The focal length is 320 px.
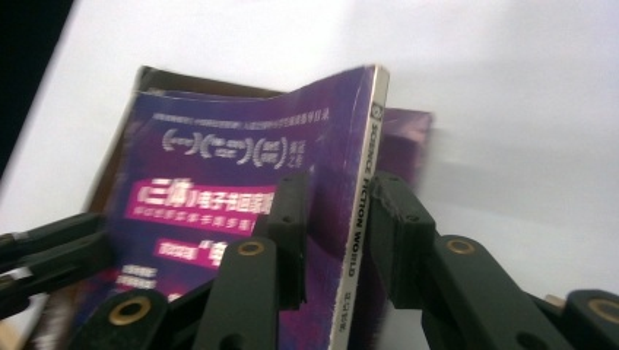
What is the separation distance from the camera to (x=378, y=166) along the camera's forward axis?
0.477ft

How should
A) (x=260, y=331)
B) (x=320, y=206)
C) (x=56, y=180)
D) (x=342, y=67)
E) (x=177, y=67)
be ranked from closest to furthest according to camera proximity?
(x=260, y=331), (x=320, y=206), (x=342, y=67), (x=177, y=67), (x=56, y=180)

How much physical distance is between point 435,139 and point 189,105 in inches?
5.50

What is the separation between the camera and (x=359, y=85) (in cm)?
9.5

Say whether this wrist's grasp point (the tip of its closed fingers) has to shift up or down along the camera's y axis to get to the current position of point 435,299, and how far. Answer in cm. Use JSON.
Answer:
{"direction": "down", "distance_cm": 2.0}

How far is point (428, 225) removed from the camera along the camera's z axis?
0.070 meters

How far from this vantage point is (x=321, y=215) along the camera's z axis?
0.318 ft

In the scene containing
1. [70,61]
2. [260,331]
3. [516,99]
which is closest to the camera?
[260,331]

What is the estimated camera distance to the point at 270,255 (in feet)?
0.223

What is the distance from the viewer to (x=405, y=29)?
0.155 meters

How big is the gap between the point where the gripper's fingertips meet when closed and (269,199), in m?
0.045

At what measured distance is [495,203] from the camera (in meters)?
0.119

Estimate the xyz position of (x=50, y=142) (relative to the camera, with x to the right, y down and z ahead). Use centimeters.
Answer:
(-25.6, -3.3, 31.1)

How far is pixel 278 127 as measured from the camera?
144mm

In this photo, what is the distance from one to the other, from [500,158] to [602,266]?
0.151 feet

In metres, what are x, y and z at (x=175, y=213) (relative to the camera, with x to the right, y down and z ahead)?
(-0.076, 0.022, 0.181)

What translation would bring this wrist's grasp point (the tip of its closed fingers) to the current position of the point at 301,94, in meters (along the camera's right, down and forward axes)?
(-0.012, -0.039, 0.015)

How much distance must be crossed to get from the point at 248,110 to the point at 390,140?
75 mm

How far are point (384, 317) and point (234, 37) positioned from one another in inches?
7.62

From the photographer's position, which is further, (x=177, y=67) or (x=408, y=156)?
(x=177, y=67)

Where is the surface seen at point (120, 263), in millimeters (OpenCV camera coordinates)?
(-115, 54, 192)

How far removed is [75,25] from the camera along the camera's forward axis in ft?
1.145

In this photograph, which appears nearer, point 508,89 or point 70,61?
point 508,89

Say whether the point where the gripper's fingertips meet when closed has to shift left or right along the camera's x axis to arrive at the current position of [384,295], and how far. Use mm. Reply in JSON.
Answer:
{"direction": "right", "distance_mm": 22}

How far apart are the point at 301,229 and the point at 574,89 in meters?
0.116

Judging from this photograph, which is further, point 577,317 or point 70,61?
point 70,61

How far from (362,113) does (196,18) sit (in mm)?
210
